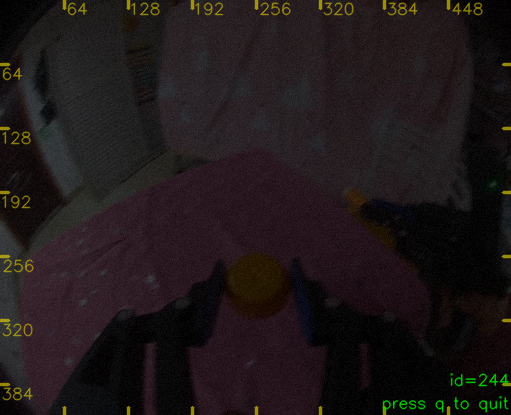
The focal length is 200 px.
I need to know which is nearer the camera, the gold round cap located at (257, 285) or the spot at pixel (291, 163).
the gold round cap located at (257, 285)

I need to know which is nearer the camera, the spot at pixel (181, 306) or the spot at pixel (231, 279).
the spot at pixel (181, 306)

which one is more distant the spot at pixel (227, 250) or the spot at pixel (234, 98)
the spot at pixel (234, 98)

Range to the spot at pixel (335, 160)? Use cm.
about 96.3 cm

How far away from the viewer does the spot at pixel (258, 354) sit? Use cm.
about 13.6 cm

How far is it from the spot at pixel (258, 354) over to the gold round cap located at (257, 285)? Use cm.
about 8.8 cm

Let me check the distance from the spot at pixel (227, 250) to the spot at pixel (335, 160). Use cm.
about 93.9 cm

